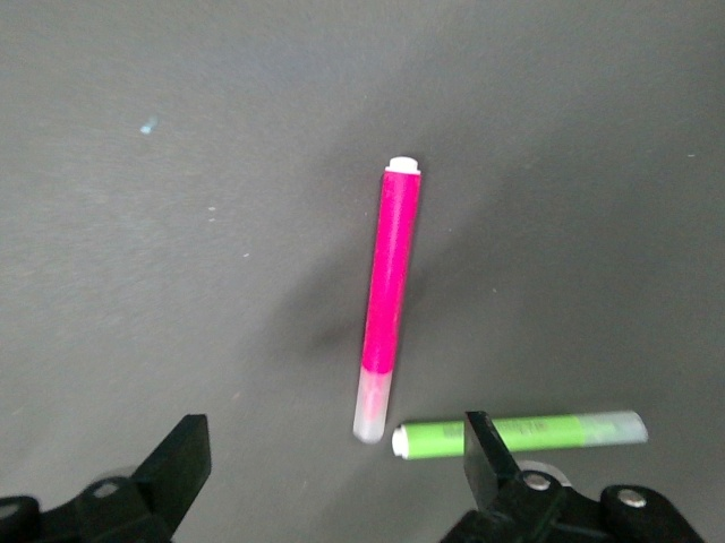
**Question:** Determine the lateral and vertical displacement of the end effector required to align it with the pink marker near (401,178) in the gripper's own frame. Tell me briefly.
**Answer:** Go 25 millimeters right and 102 millimeters up.

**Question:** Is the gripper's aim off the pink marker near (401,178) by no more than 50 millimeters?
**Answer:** No.

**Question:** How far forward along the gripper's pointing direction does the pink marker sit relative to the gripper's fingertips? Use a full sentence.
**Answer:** Along the tool axis, the pink marker sits beyond the tool tip by 31 millimeters.

